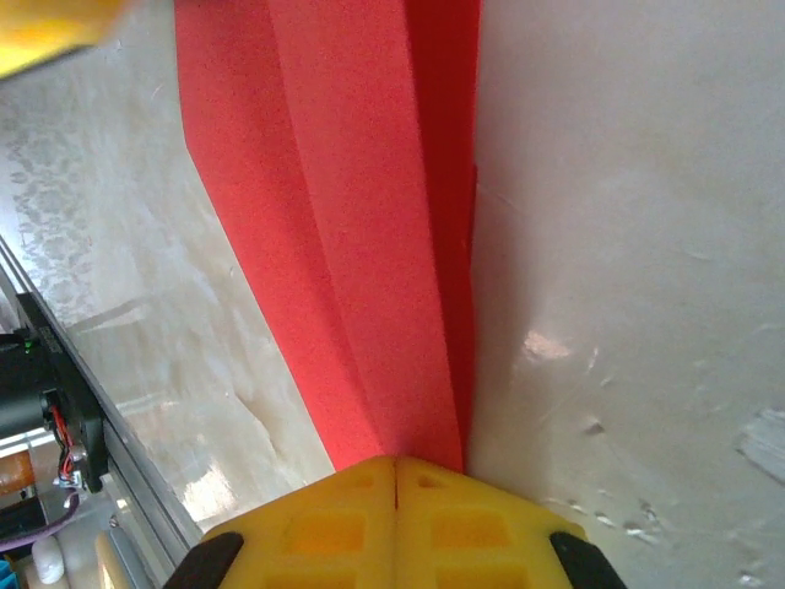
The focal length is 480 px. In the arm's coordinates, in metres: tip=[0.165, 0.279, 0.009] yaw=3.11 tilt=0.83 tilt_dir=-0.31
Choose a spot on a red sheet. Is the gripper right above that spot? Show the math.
Red sheet: at (328, 111)
Spot straight below the gripper: (406, 475)
Error right in the image ≈ -0.014 m
Error up in the image ≈ 0.069 m
Image right, in the arm's axes = (cos(yaw), sin(yaw)) = (cos(3.11), sin(3.11)) = (-1.000, 0.032)
Image up, in the arm's axes = (-sin(yaw), cos(yaw)) = (-0.032, -1.000)
Move = error right × image right + error up × image up = -0.014 × (-1.000, 0.032) + 0.069 × (-0.032, -1.000) = (0.012, -0.069) m
Goal = tip + move = (0.165, 0.279) + (0.012, -0.069) = (0.177, 0.210) m
Distance to move = √(0.012² + (-0.069)²) = 0.070 m
Lined up (within 0.02 m)? 0.070 ≥ 0.02, so no
